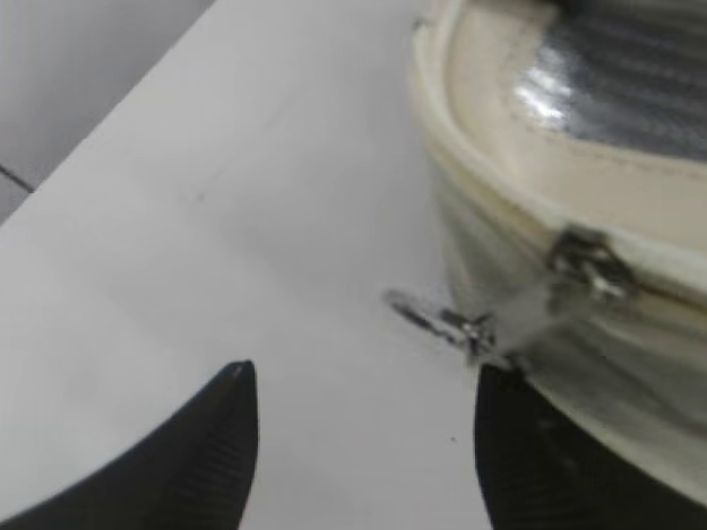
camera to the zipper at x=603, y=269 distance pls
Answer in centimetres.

about 8.3 cm

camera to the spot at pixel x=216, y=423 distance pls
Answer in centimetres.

about 9.2 cm

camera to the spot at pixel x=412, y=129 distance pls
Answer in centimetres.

about 27.8 cm

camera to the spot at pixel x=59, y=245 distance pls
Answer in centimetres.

about 30.3 cm

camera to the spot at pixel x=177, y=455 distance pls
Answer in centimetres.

about 8.1 cm

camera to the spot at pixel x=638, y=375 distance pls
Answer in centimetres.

about 11.1 cm

